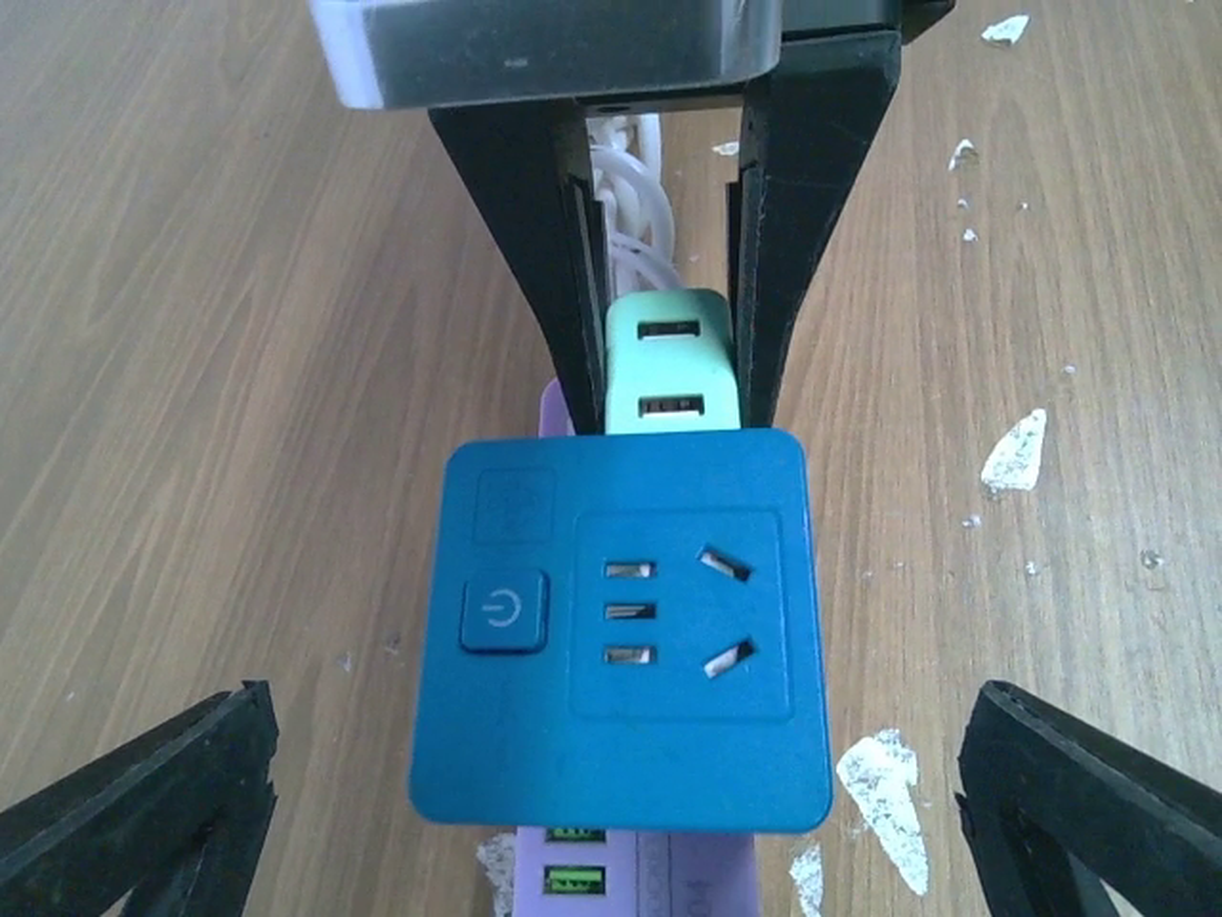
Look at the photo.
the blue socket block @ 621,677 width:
6 centimetres
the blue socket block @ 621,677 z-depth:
11 centimetres
